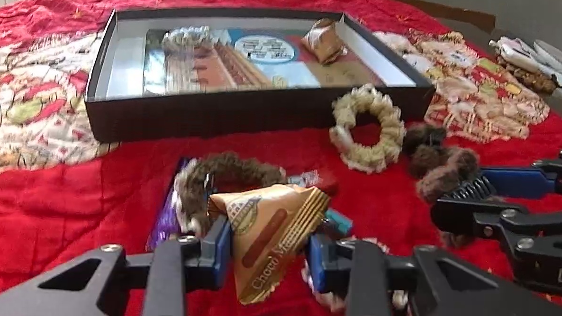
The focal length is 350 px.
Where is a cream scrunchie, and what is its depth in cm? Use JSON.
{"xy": [362, 158], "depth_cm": 27.7}
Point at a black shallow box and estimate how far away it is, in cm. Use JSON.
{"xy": [125, 109], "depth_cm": 24.8}
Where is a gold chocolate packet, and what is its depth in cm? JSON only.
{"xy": [272, 220], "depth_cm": 14.2}
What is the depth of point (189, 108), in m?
0.264
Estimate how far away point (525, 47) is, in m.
0.683
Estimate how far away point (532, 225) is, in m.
0.115
